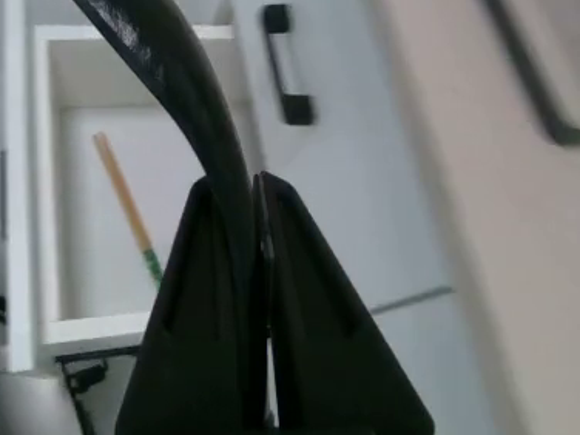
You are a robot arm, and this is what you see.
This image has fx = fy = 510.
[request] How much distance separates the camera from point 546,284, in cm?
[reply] 21.2
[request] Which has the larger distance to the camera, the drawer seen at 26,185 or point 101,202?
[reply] point 101,202
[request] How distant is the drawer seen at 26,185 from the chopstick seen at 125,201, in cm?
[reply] 18.3
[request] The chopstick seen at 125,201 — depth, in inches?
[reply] 22.8
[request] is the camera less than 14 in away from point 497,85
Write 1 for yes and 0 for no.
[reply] 1
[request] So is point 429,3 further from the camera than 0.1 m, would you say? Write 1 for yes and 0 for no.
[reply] 1
